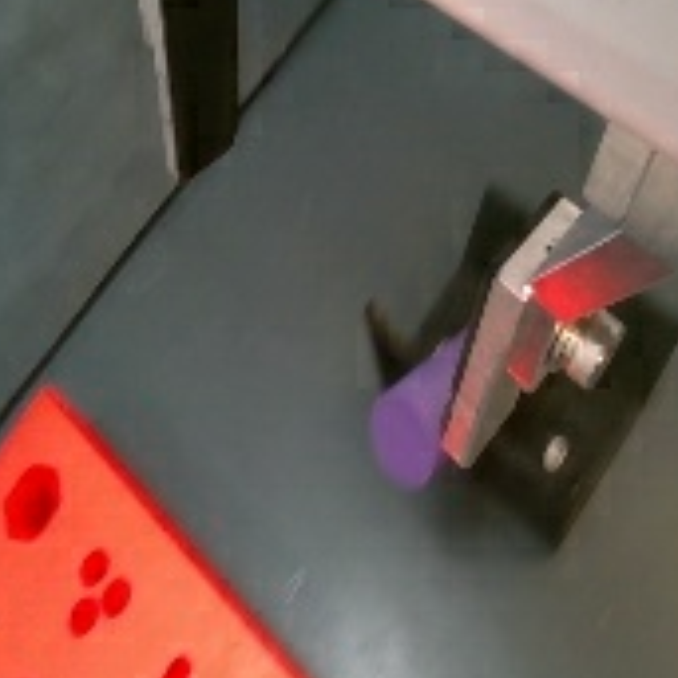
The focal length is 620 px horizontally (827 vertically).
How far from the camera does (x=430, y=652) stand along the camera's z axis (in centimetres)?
32.7

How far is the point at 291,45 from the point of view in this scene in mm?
505

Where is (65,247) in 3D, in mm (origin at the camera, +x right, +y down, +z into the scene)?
(-201, -51, 443)

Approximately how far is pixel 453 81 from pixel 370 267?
127 mm

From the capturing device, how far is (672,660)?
306 mm

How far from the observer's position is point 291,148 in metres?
0.47

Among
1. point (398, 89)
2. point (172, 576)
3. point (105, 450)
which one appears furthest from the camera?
point (398, 89)

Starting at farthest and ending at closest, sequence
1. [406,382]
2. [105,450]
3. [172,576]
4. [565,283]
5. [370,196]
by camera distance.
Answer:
[370,196], [105,450], [172,576], [406,382], [565,283]

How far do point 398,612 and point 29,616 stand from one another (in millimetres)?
204

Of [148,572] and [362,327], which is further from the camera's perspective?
[362,327]

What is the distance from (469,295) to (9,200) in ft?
1.05

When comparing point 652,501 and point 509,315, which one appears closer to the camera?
point 509,315

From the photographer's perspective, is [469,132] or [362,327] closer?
[362,327]

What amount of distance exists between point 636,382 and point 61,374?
1.231ft

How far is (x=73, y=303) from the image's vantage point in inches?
17.64

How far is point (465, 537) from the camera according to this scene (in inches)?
13.59

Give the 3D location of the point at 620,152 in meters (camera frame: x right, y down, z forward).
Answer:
(0.042, -0.021, 0.098)

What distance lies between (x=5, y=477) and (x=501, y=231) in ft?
1.04

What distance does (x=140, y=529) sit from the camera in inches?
12.98

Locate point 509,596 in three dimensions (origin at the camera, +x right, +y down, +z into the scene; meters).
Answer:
(0.089, 0.102, 0.330)

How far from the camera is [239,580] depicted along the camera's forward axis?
1.182 ft

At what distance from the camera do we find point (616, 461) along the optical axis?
1.130 ft

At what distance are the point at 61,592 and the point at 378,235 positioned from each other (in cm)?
26.0
